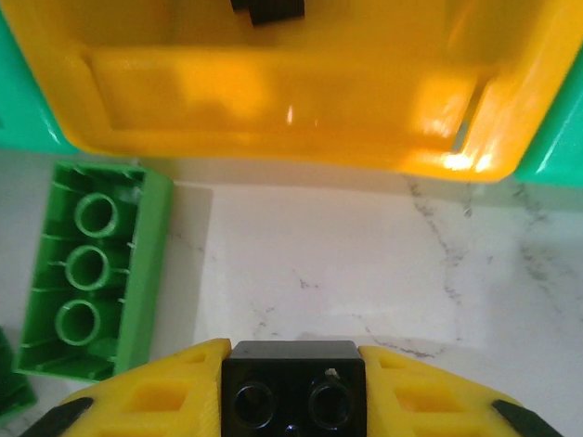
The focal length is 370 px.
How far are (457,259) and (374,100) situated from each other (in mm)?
63

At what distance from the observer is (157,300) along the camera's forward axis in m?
0.125

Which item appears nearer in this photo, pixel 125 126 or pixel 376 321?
pixel 125 126

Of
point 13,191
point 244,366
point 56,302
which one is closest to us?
point 244,366

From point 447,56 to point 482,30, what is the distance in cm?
2.7

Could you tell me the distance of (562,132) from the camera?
81mm

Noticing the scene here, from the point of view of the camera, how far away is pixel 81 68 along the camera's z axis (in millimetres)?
86

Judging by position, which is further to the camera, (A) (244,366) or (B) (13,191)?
(B) (13,191)

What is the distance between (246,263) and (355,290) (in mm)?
38

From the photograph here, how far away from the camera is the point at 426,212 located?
122 millimetres

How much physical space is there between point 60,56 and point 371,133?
76 mm

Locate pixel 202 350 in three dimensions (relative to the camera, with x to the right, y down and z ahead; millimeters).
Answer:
(-21, 31, 85)

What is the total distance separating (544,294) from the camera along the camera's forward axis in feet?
0.378

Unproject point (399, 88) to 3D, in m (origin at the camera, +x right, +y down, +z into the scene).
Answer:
(0.025, -0.030, 0.083)

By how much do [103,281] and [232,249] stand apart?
4.1 centimetres

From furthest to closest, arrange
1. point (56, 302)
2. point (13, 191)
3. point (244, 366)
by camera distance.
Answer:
point (13, 191), point (56, 302), point (244, 366)

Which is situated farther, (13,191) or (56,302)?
(13,191)

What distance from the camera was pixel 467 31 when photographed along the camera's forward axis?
0.113 metres

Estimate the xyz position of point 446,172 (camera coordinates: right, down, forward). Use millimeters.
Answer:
(40, -12, 94)

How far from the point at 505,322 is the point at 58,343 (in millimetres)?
141

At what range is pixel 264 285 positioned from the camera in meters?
0.124

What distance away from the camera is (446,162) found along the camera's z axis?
0.092 m

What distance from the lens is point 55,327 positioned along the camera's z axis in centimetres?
11.2
